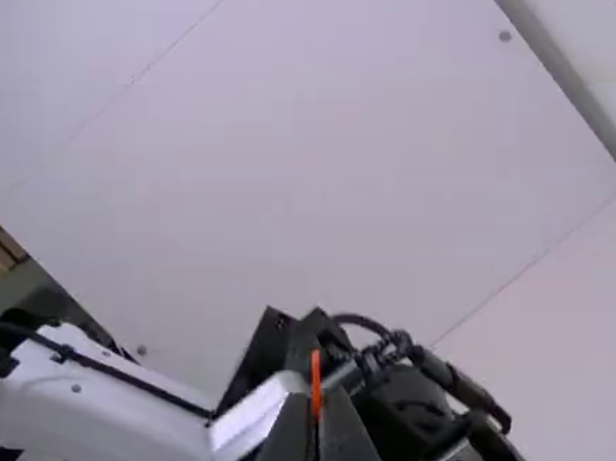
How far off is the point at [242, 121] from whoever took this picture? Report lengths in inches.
31.7in
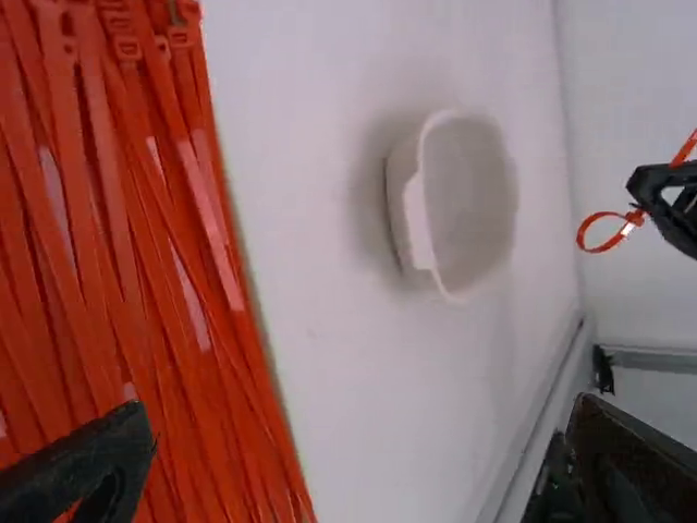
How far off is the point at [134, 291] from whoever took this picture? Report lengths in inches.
6.2in
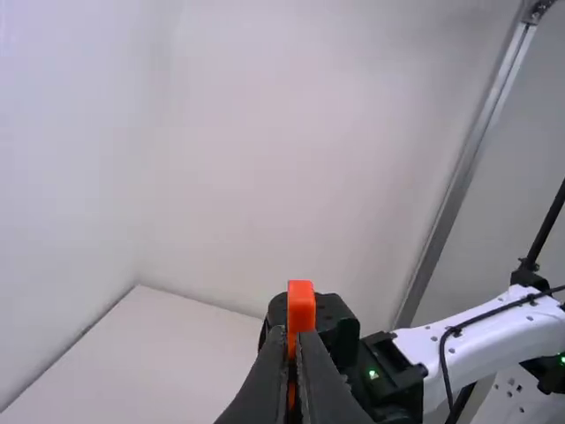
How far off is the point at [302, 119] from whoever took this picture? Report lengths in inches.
34.7in
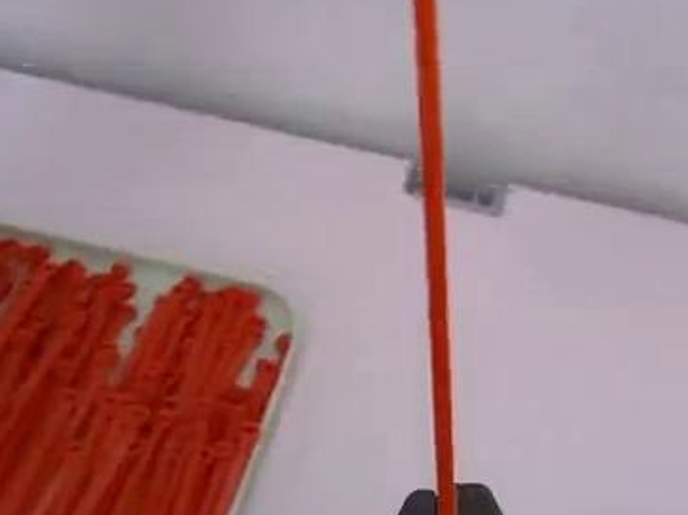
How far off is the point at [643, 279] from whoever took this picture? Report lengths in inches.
17.2in
